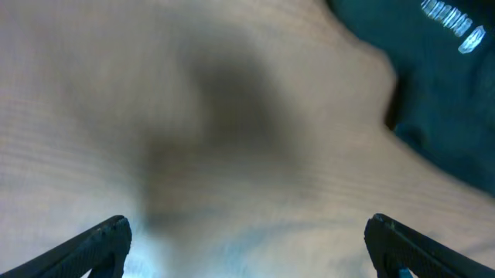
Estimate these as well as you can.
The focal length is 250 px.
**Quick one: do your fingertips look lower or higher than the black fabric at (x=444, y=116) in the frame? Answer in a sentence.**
The fingertips are lower in the frame.

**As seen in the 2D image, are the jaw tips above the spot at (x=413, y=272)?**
Yes.

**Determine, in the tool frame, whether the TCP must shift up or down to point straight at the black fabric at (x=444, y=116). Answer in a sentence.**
In the gripper's own frame, pointing straight at the black fabric at (x=444, y=116) requires the gripper to move down.

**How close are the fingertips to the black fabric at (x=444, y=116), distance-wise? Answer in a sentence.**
The gap from the gripper tips to the black fabric at (x=444, y=116) is around 11.7 in.

